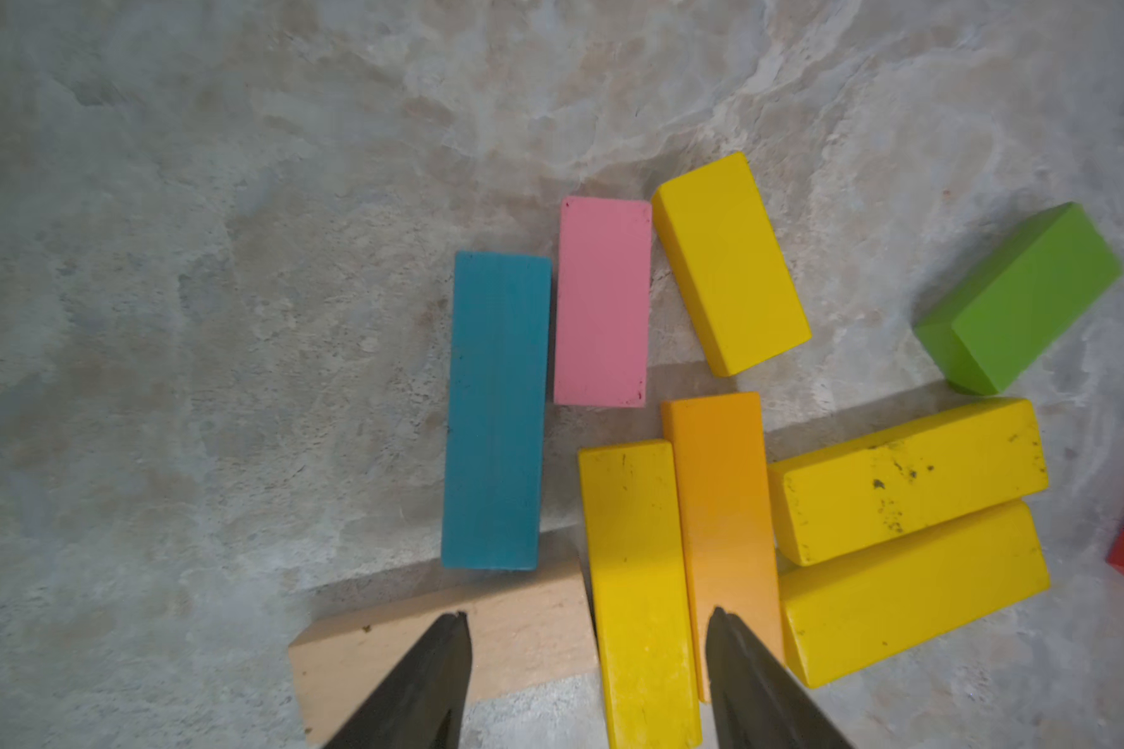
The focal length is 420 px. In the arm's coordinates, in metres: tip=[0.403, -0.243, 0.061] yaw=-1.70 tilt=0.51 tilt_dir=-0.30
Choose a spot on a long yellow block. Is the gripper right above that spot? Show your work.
Long yellow block: at (633, 580)
Spot straight below the gripper: (579, 569)
Offset right in the image: about 0.017 m
Offset up in the image: about -0.004 m
Image right, in the arm's axes = (cos(yaw), sin(yaw)) = (cos(-1.70), sin(-1.70)) = (-0.129, -0.992)
Image up, in the arm's axes = (-sin(yaw), cos(yaw)) = (0.992, -0.129)
Move = offset right * image right + offset up * image up = 0.017 * (-0.129, -0.992) + (-0.004) * (0.992, -0.129) = (-0.006, -0.016) m
Target = tip + move = (0.403, -0.243) + (-0.006, -0.016) = (0.397, -0.259) m
Length of the move = sqrt((-0.006)^2 + (-0.016)^2) = 0.017 m
Lined up (within 0.02 m)? 0.017 < 0.02, so yes
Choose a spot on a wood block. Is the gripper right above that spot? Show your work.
Wood block: at (519, 631)
Spot straight below the gripper: (579, 569)
Offset right in the image: about -0.018 m
Offset up in the image: about -0.016 m
Image right, in the arm's axes = (cos(yaw), sin(yaw)) = (cos(-1.70), sin(-1.70)) = (-0.129, -0.992)
Image up, in the arm's axes = (-sin(yaw), cos(yaw)) = (0.992, -0.129)
Move = offset right * image right + offset up * image up = -0.018 * (-0.129, -0.992) + (-0.016) * (0.992, -0.129) = (-0.014, 0.020) m
Target = tip + move = (0.403, -0.243) + (-0.014, 0.020) = (0.389, -0.223) m
Length of the move = sqrt((-0.014)^2 + 0.020^2) = 0.024 m
Lined up (within 0.02 m)? 0.024 >= 0.02, so no
